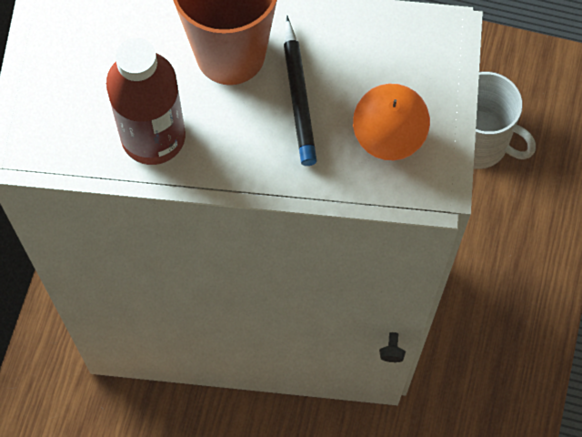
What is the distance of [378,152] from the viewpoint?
1.075 m

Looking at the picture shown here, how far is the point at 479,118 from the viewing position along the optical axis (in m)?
1.807

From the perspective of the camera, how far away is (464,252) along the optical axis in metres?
1.739

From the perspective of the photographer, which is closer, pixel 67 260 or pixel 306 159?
pixel 306 159

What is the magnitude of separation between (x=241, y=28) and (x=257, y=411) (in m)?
0.745

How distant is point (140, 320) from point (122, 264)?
0.180m

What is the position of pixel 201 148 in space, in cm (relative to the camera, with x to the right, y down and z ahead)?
(-7.6, -5.9, 111.2)

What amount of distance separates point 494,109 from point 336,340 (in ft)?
1.695

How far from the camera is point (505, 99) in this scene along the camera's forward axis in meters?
1.748

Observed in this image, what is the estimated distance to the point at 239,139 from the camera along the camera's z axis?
1.115m

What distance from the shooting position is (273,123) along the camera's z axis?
3.677ft

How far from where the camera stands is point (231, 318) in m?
1.385

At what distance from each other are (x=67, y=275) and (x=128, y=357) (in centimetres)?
29.3

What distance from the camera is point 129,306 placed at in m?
1.383

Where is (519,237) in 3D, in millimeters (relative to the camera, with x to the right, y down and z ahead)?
(304, 25, 1747)

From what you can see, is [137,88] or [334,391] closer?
[137,88]

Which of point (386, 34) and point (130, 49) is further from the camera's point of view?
point (386, 34)
